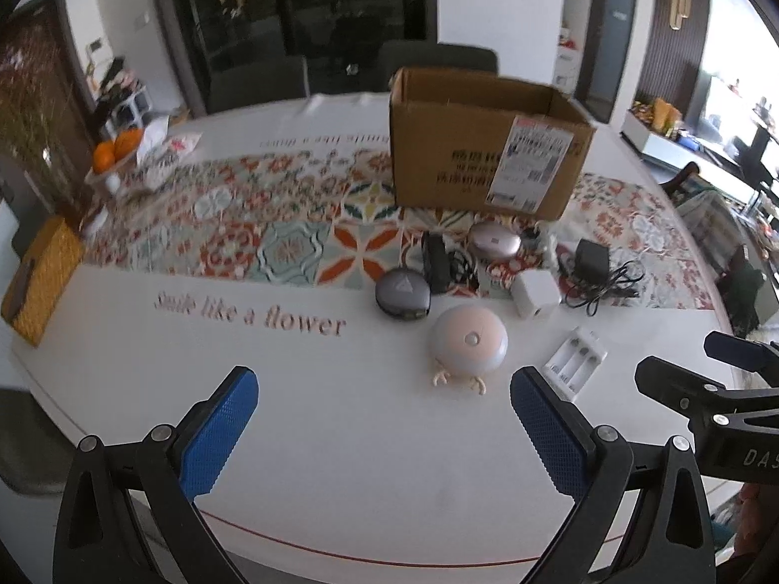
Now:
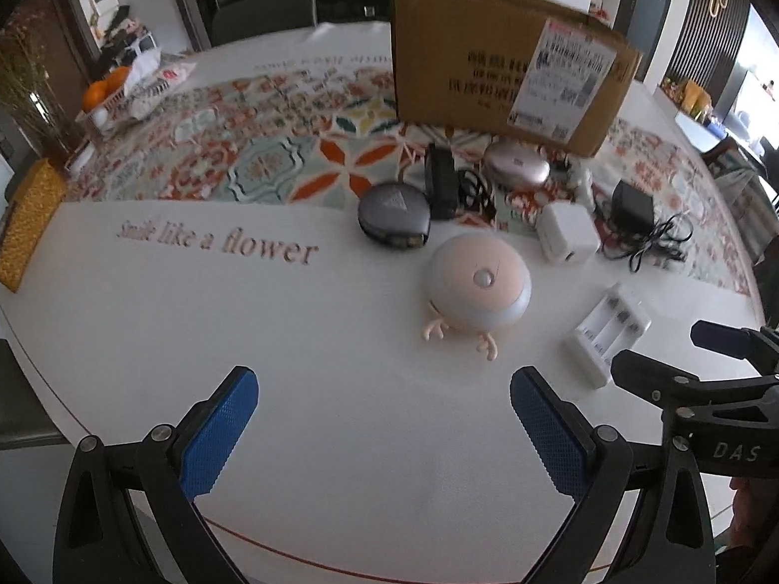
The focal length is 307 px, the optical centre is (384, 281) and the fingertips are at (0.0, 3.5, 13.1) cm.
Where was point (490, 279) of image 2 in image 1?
[476, 339]
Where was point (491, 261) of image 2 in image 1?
[477, 326]
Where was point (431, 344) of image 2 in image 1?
[438, 388]
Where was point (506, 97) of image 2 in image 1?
[484, 183]
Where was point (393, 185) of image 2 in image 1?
[400, 271]
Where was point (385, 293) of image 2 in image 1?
[401, 354]
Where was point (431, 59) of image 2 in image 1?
[422, 158]
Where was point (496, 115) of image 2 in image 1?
[477, 197]
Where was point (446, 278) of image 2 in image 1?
[445, 340]
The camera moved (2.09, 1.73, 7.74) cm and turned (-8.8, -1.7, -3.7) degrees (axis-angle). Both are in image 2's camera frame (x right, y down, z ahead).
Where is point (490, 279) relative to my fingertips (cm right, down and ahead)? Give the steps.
Match in image 1: (476, 339)
Lens distortion: too large to triangulate
Estimated depth ≈ 18.0 cm
Right of the camera ≈ 6.5 cm
Down from the camera ≈ -0.1 cm
Offset = (right, down, depth) - fingertips = (6.5, -0.1, 18.0) - (0.0, 3.5, 13.1) = (6.5, -3.6, 4.9) cm
Between the fingers? no
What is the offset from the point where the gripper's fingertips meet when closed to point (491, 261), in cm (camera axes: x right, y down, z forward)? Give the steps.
Match in image 1: (477, 326)
Lens distortion: too large to triangulate
Estimated depth ≈ 18.4 cm
Right of the camera ≈ 6.7 cm
Down from the camera ≈ -1.3 cm
Offset = (right, down, depth) - fingertips = (6.7, -1.3, 18.4) - (0.0, 3.5, 13.1) = (6.7, -4.8, 5.3) cm
Between the fingers? no
